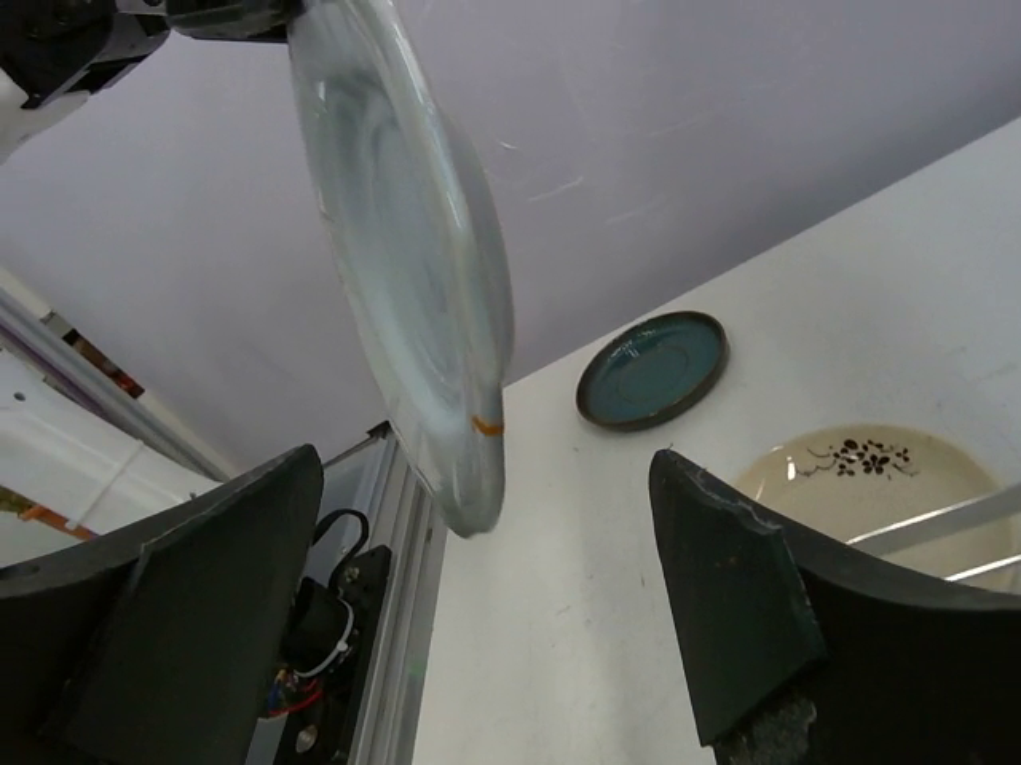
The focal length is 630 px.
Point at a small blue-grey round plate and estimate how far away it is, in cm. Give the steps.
Pixel: (658, 367)
Opposite edges: (580, 409), (725, 336)
Apparent span = √((725 - 580)² + (409 - 336)²) = 162 px
Physical span ≈ 13.8 cm
Distance from the camera = focal length × physical span / apparent span = 630 × 13.8 / 162 = 53.7 cm
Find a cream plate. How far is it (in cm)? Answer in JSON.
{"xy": [852, 478], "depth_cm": 36.2}
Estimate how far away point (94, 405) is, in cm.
67.8
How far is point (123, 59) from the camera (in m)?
0.288
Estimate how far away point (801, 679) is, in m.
0.074
